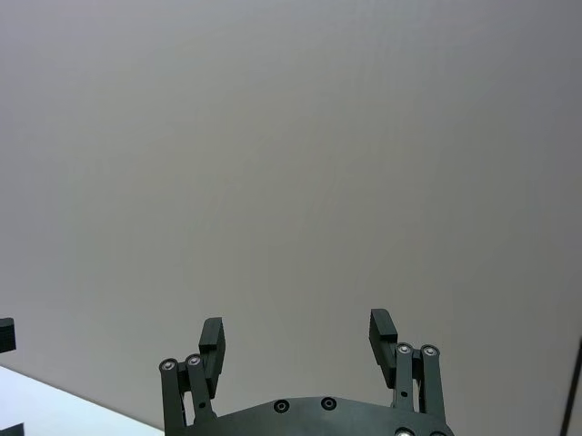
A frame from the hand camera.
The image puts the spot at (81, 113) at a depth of 381 mm.
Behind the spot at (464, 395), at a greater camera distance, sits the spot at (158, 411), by 104 mm.
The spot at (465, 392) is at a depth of 279 mm.
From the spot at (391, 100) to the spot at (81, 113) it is 320 mm.
